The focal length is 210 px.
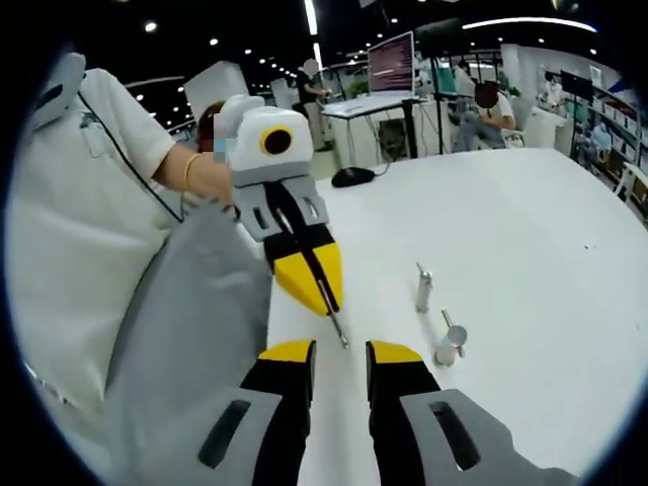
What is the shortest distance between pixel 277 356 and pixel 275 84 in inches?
224.61

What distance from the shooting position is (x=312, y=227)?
16.6cm

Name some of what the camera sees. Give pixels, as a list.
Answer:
- thin cotter pin (333, 317)

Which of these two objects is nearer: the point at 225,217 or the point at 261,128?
the point at 261,128

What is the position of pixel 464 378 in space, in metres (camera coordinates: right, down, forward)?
(0.132, 0.133, 0.159)

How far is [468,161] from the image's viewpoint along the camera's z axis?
49.6 cm

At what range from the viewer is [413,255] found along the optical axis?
302 millimetres

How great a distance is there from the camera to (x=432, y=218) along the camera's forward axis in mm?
353

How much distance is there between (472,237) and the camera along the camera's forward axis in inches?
11.62

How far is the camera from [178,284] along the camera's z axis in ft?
0.725

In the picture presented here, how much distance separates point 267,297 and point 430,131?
206.7 cm

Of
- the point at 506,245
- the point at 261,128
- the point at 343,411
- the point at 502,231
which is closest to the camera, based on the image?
the point at 261,128

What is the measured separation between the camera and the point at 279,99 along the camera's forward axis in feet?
13.701

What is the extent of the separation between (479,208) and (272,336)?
0.418 metres

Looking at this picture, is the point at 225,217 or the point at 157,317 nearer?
the point at 157,317

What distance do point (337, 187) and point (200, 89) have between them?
4.466 m

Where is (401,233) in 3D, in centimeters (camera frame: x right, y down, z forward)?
(11.1, -2.3, 34.4)

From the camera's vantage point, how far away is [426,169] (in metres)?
0.499
